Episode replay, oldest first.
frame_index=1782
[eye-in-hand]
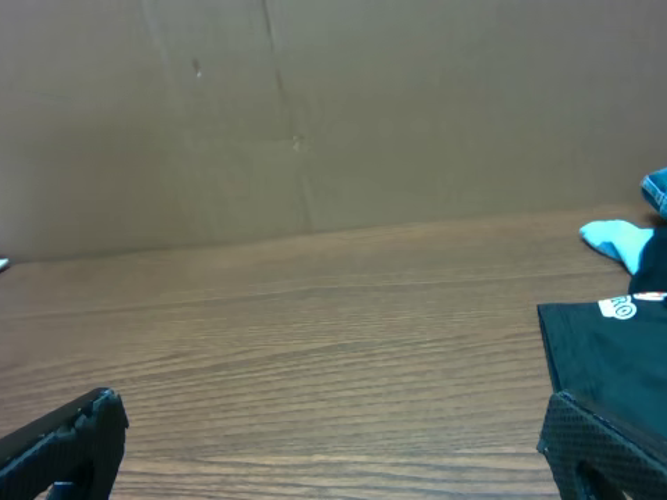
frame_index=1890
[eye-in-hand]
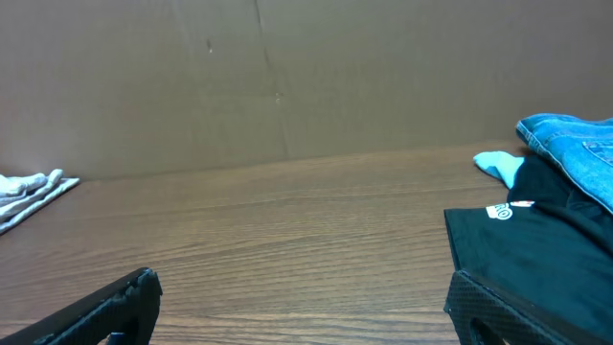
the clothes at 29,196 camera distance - 60.9 cm
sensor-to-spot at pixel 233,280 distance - 35.9 cm
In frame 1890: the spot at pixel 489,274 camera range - 30.3 cm
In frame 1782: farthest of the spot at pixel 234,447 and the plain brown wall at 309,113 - The plain brown wall at 309,113
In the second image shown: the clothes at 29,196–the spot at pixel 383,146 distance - 70.9 cm
